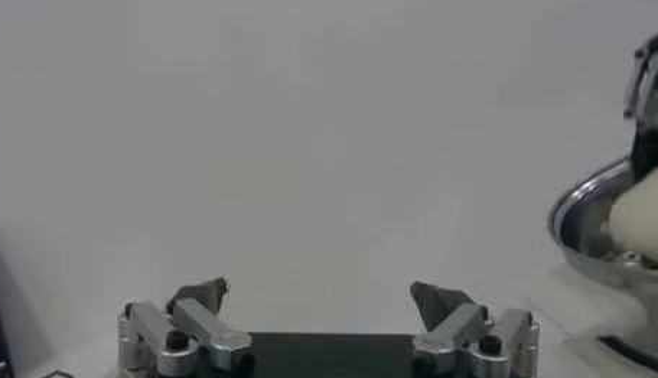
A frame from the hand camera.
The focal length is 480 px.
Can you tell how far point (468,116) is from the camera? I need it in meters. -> 0.665 m
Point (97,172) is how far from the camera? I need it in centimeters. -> 69.3 cm
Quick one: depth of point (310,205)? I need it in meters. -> 0.693 m
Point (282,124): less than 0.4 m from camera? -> no
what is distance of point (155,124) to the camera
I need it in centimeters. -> 67.9 cm
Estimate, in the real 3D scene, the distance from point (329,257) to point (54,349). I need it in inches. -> 18.5 in
